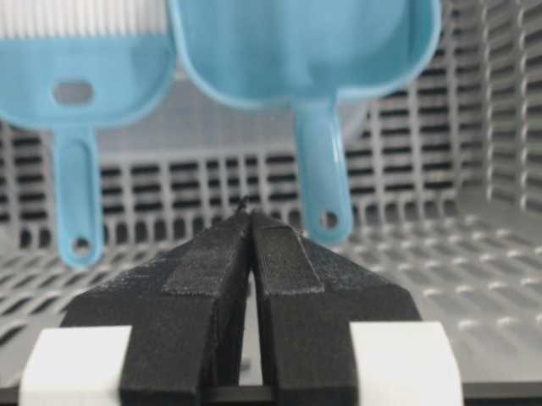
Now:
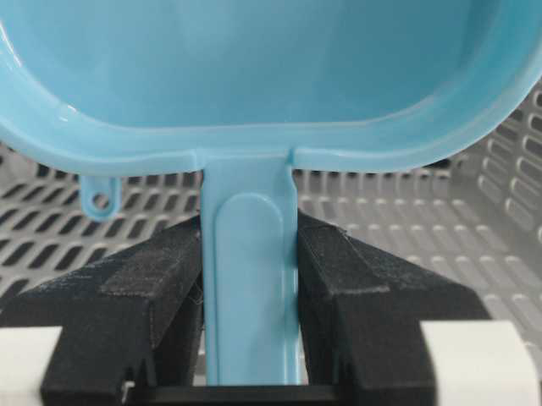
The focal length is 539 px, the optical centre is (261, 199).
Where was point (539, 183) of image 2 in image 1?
out of view
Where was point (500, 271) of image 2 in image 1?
[533, 263]
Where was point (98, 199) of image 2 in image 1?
[78, 246]
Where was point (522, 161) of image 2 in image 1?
[525, 153]
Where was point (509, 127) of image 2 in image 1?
[503, 128]
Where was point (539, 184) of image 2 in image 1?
out of view
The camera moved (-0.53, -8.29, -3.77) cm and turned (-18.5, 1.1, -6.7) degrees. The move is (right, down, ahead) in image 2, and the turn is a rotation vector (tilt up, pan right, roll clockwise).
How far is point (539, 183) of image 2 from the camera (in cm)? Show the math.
Match in image 1: out of view, so can't triangulate
Estimated depth ≈ 31.5 cm
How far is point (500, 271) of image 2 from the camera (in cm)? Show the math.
Match in image 1: (533, 263)
Lens distortion: small
Corrected for the turn = (533, 263) rotated by (18.5, -1.1, 6.7) degrees = (522, 119)
Disparity in y = 119 − 271 = -152 px
Pixels from centre = 119 − 199 = -80 px
Depth = (focal length × move down − pixels from centre × move ahead) / disparity = (539 × (-8.29) − (-80) × (-3.77)) / (-152) = (-4468.31 − 301.6) / (-152) = -4769.91 / (-152) = 31.4 cm
